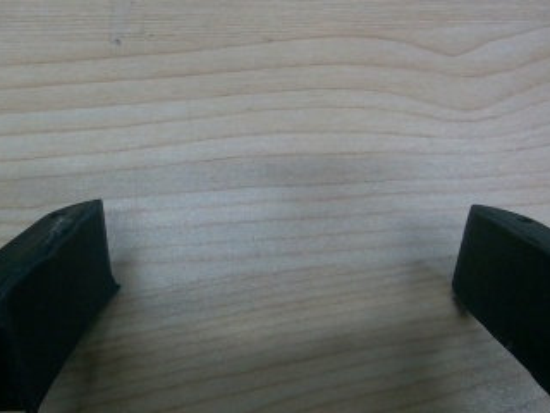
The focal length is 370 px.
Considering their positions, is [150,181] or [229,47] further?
[229,47]

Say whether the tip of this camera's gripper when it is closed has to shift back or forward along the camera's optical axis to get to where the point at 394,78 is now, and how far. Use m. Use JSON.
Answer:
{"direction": "forward", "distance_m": 0.018}

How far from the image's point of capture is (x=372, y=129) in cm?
12.2

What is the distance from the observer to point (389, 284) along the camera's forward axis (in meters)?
0.10

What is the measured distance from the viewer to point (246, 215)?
10.6cm

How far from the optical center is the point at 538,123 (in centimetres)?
12.8

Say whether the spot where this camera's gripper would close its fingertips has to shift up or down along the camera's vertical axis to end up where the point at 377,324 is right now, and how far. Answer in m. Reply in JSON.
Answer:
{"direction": "down", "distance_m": 0.022}

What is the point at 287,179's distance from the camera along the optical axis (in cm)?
11.2

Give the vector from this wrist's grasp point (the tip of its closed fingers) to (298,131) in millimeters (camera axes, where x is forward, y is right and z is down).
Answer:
(6, 6, -31)

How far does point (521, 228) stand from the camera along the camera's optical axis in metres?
0.07

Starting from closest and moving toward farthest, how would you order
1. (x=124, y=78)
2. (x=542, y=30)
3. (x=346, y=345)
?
(x=346, y=345), (x=124, y=78), (x=542, y=30)

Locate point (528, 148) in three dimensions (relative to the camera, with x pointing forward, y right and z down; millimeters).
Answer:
(123, 79, -18)

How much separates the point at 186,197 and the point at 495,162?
9.5cm

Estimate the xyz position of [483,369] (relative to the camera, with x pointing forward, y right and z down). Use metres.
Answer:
(0.093, 0.050, 0.039)

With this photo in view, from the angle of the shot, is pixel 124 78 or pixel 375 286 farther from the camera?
pixel 124 78

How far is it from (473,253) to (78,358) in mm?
94

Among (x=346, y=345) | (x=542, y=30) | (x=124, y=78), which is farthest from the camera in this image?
(x=542, y=30)

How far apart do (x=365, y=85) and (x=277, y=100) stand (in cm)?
3.1

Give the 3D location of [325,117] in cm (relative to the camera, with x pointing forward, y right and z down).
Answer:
(12.3, 1.6, -2.9)

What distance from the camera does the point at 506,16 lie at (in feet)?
0.49

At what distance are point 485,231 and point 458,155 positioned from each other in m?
0.05

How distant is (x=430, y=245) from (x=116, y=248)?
0.285ft

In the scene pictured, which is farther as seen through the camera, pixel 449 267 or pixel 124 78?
pixel 124 78

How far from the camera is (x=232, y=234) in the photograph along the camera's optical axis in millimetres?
103

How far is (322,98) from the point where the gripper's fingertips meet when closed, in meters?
0.05

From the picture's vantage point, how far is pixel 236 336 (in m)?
0.09
